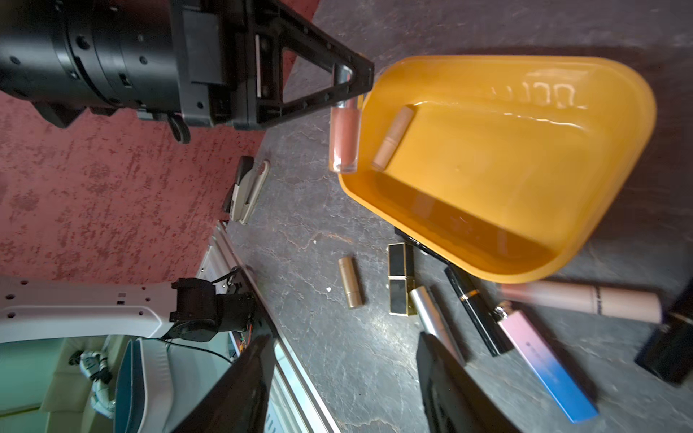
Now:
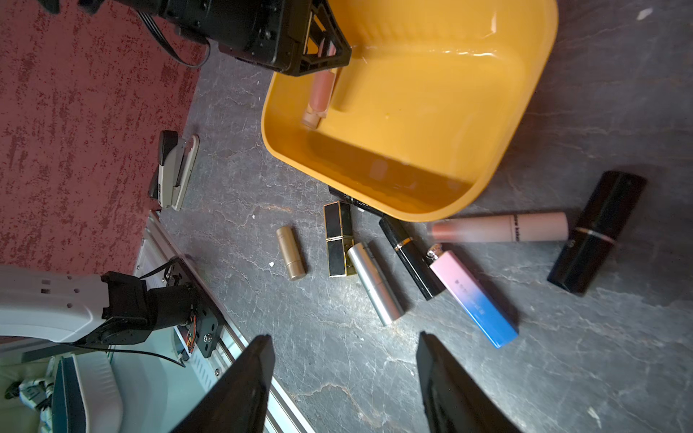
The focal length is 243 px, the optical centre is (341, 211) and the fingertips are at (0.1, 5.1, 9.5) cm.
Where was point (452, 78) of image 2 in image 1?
[528, 142]
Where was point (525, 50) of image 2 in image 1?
[613, 126]
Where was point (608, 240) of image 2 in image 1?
out of view
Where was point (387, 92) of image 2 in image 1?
[457, 147]
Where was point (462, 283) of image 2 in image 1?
[534, 346]
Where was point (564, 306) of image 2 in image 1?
[654, 393]
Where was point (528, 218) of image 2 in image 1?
[613, 293]
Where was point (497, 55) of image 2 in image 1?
[581, 126]
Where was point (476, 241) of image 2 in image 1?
[550, 305]
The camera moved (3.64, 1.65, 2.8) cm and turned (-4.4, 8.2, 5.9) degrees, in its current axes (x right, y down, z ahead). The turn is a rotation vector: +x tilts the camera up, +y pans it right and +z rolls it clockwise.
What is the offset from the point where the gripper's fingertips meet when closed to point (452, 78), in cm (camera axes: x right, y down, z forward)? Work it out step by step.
In image 1: (528, 142)
Lens distortion: small, but non-square pixels can throw off triangulation
Depth: about 22.4 cm
Right of the camera: about 10.2 cm
Down from the camera: about -11.5 cm
Offset = (right, down, depth) - fingertips = (10.2, -11.5, 22.4) - (0.1, 5.1, 9.5) = (10.1, -16.6, 12.9) cm
Would the fingertips close on that exact spot? no
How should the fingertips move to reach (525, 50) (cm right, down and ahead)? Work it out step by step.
In image 1: (613, 126)
Lens distortion: small, but non-square pixels can throw off triangulation
Depth: about 17.7 cm
Right of the camera: about 13.5 cm
Down from the camera: about -11.0 cm
Offset = (right, down, depth) - fingertips = (13.5, -11.0, 17.7) - (0.1, 5.1, 9.5) = (13.4, -16.1, 8.2) cm
Would the fingertips close on that exact spot? no
